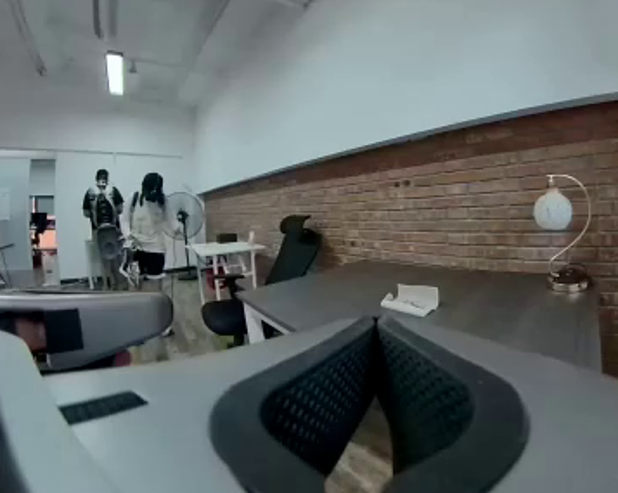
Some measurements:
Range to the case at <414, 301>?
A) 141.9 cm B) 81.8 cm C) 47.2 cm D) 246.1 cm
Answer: B)
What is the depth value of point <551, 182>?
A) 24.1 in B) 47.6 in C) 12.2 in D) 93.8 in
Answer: A)
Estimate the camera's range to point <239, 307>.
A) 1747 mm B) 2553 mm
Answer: A)
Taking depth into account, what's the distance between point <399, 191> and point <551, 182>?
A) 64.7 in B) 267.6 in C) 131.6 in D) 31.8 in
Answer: D)
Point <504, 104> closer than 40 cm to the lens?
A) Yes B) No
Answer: B)
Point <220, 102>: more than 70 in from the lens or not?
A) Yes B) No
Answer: A)
